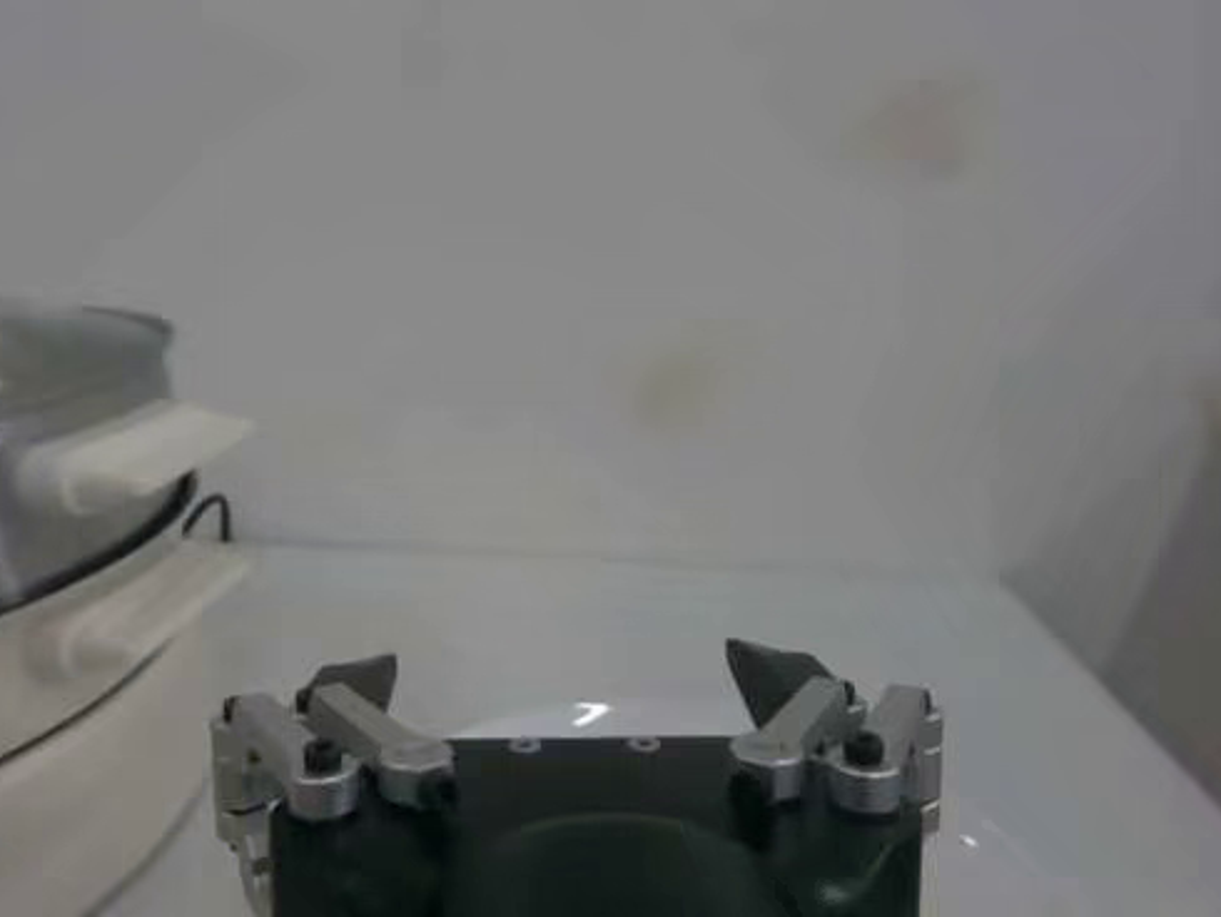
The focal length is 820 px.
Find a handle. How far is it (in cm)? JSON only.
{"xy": [125, 626], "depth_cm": 29.5}
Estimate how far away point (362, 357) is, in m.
0.61
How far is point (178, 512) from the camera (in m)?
0.36
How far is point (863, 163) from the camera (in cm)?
52.9
